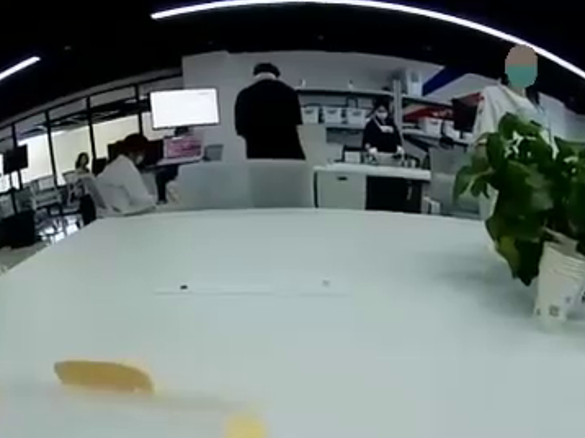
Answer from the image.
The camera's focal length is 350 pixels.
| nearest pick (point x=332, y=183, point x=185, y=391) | point x=185, y=391 |
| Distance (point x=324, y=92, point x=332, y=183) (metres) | 2.42 |
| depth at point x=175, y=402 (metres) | 0.23 |
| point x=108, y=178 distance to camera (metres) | 2.07 |
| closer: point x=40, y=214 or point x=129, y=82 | point x=40, y=214 |
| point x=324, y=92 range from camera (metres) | 4.60 |
